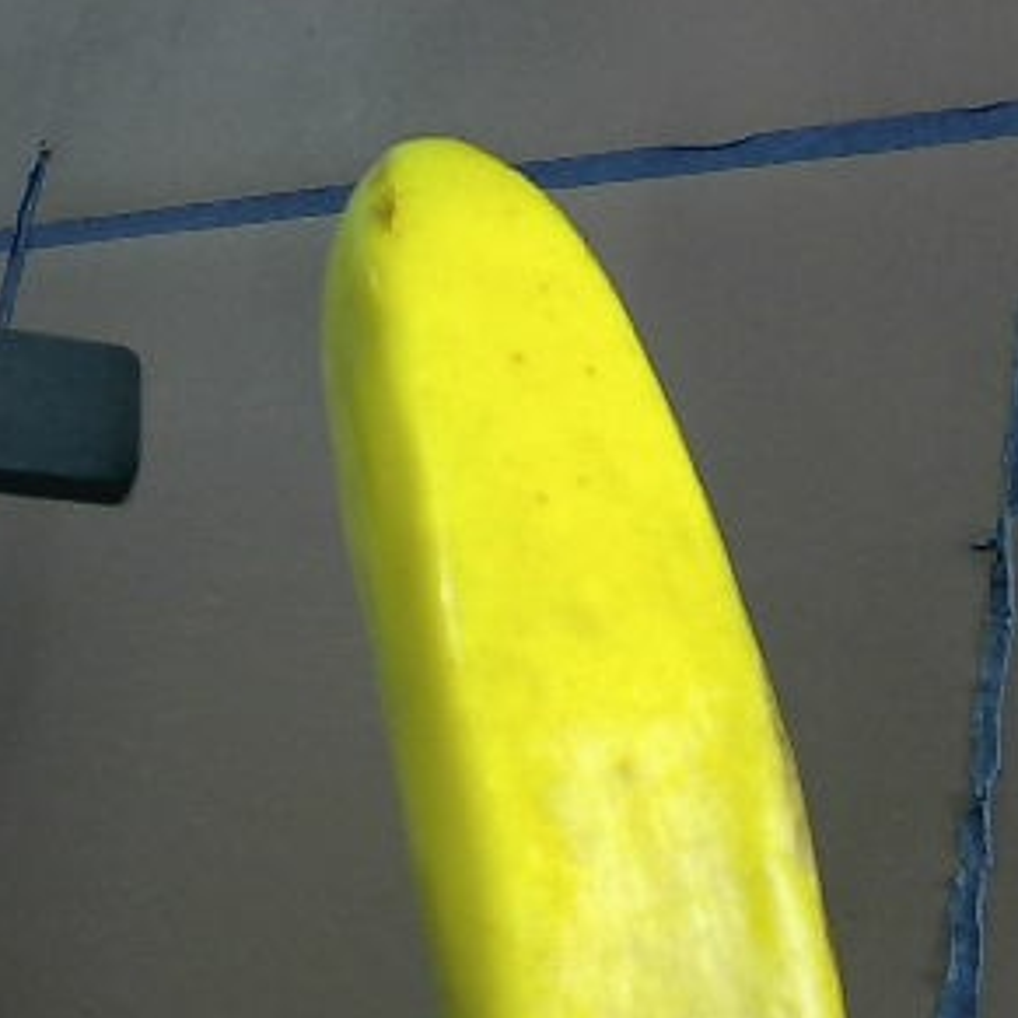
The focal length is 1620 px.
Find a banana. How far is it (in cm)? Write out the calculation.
Location: (596, 764)
Edge pixels: (407, 814), (786, 748)
Size in pixels = √((786 - 407)² + (814 - 748)²) = 385 px
Real size ≈ 3.4 cm
Depth = focal length · real size / size in pixels = 1620 · 3.4 / 385 = 14.3 cm
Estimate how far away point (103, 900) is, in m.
0.522
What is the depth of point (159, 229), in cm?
58.9
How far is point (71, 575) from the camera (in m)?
0.568
